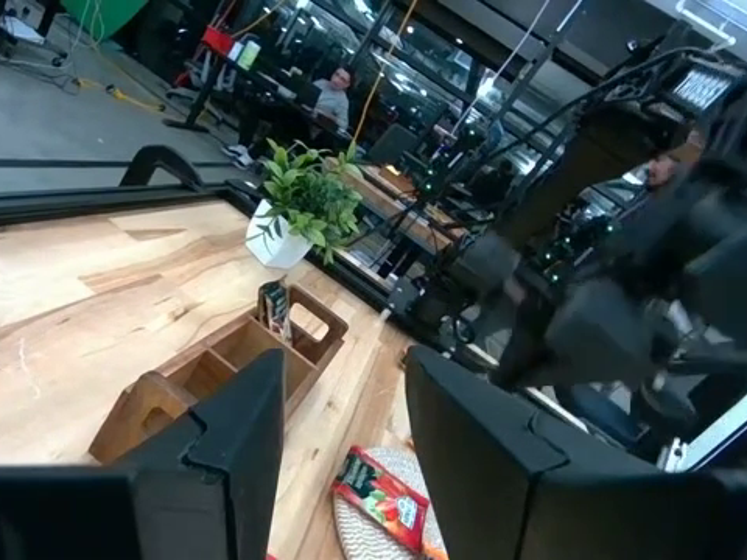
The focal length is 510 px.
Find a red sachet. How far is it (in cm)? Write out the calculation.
Pixel: (371, 489)
Endpoints: (343, 466), (422, 528)
Span in the image = sqrt((422 - 343)**2 + (528 - 466)**2) = 100 px
Real span ~ 7.2 cm
Distance = focal length * real span / span in the image = 510 * 7.2 / 100 = 36.7 cm
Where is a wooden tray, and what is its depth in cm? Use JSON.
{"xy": [192, 375], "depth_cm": 34.0}
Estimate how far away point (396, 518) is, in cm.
35.8
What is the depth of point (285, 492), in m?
0.339
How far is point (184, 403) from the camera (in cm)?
25.4
